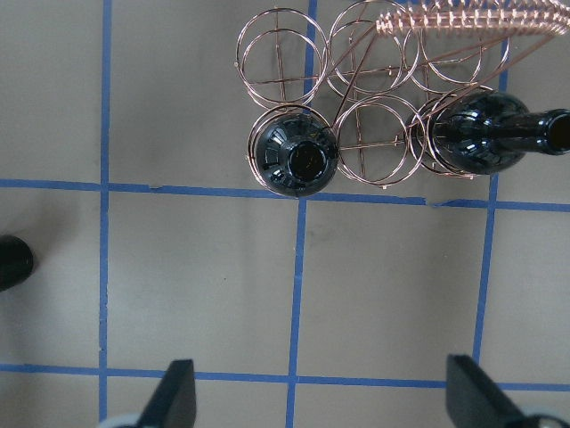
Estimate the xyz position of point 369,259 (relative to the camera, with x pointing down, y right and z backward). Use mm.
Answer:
(61, 99, -517)

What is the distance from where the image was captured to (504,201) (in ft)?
1.680

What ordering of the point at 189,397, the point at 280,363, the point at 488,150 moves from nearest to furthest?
1. the point at 189,397
2. the point at 488,150
3. the point at 280,363

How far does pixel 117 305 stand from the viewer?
0.518m

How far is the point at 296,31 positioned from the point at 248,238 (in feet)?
0.831

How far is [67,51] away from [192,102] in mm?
159

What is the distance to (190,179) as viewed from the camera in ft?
1.650

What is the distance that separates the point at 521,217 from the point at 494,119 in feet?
0.795

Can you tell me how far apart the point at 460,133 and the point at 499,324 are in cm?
30.4

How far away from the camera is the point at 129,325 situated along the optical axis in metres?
0.522

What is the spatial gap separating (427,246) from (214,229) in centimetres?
26.7

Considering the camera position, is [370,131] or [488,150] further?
[370,131]

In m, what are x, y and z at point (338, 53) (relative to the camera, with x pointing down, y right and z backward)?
(-0.187, 0.058, -0.489)

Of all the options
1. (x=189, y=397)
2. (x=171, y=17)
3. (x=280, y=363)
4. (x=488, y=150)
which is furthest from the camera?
(x=280, y=363)

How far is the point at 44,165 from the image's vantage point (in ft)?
1.635

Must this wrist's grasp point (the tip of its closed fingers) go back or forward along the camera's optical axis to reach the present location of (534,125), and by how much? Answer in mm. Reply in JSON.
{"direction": "forward", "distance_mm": 108}

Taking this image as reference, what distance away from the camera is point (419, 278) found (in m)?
0.521

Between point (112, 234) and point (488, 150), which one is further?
point (112, 234)

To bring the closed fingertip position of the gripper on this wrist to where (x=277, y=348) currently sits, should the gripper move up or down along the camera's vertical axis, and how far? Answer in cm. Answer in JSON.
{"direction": "down", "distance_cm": 11.5}

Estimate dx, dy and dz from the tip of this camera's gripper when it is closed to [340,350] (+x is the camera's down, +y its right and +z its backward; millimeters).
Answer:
(119, 54, -369)

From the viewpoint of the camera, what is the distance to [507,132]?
0.302 m

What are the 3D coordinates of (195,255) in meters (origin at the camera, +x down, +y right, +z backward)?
(0.055, -0.118, -0.513)

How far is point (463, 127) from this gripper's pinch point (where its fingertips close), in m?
0.266

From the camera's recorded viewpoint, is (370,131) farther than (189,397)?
Yes

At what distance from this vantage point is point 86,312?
519 millimetres

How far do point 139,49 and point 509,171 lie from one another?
1.550 ft

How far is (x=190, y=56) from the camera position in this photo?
1.598 feet
